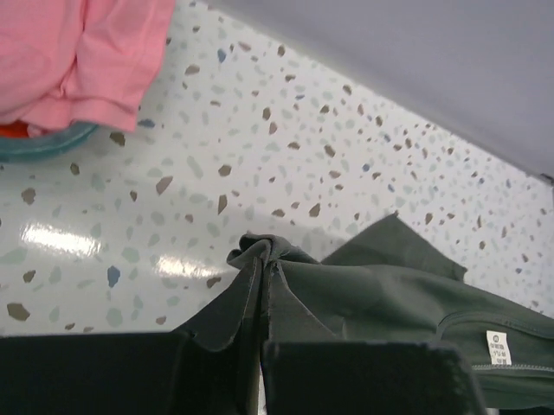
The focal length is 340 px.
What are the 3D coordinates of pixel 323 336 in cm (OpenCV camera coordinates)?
(0.9, 2.8, 7.4)

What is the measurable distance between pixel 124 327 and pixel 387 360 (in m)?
0.379

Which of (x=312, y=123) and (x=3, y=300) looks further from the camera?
(x=312, y=123)

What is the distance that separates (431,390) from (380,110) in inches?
24.28

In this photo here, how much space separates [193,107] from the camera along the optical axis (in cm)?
44.1

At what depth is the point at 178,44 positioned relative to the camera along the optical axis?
1.484 feet

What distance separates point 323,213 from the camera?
491mm

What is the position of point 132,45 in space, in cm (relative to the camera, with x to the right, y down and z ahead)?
(-14.3, -15.8, 31.9)

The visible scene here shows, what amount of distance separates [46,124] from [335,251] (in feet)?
1.208

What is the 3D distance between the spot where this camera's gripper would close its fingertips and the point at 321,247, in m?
0.336

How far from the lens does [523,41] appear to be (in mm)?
483

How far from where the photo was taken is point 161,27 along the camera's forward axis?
0.345 m

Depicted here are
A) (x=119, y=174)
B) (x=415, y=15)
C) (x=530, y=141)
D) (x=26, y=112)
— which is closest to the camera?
(x=26, y=112)

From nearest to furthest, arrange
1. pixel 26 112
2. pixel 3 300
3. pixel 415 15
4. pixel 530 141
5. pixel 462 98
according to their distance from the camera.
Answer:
pixel 26 112
pixel 3 300
pixel 415 15
pixel 462 98
pixel 530 141

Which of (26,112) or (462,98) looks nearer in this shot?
(26,112)

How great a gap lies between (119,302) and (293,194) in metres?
0.253

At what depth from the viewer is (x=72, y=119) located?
0.300 metres

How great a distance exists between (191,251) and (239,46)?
0.309 metres

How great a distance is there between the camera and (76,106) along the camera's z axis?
303 mm

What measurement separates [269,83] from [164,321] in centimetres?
35.6

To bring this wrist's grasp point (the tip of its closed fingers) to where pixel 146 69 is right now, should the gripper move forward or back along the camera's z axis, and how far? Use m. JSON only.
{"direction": "forward", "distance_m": 0.176}

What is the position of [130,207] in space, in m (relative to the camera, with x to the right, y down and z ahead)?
(-0.172, -0.004, 0.379)

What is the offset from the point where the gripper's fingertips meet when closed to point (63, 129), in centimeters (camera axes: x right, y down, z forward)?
(-18.7, -9.7, 15.0)

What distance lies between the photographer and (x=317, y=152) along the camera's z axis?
1.677 ft

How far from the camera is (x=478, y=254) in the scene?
2.036 ft

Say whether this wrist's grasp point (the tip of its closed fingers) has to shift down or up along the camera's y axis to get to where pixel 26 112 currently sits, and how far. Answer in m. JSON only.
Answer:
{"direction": "up", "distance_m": 0.109}

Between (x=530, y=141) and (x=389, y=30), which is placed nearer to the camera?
(x=389, y=30)
